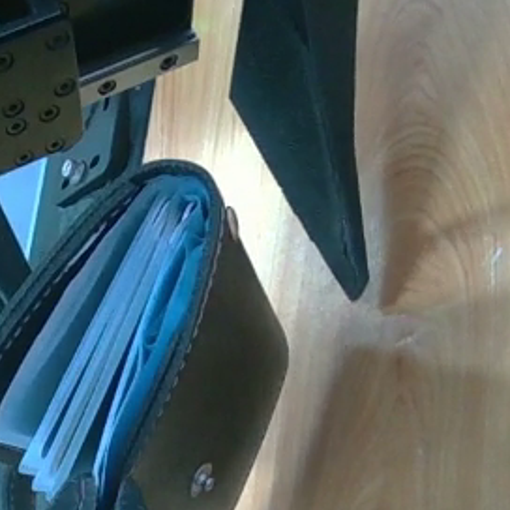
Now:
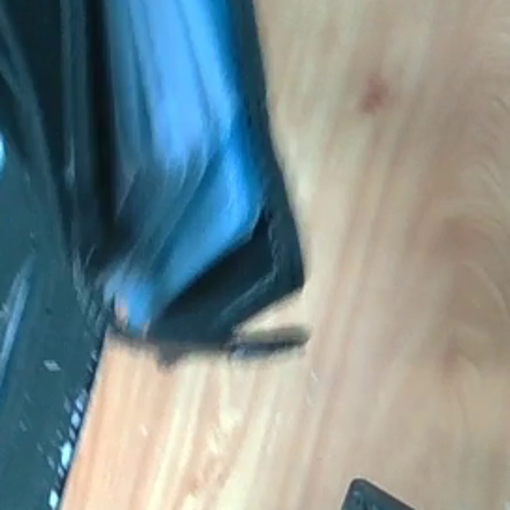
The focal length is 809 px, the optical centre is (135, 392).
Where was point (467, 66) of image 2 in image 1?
out of view
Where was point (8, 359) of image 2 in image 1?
hidden
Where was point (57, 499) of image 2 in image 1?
out of view
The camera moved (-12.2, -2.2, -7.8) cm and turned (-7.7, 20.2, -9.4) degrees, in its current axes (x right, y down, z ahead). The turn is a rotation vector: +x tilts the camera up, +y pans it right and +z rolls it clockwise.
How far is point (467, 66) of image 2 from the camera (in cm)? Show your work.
Same point in image 1: out of view, so can't triangulate
Depth by eye ~ 32.4 cm
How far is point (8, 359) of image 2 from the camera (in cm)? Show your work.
Same point in image 1: hidden, so can't triangulate
Depth by eye ~ 44.5 cm
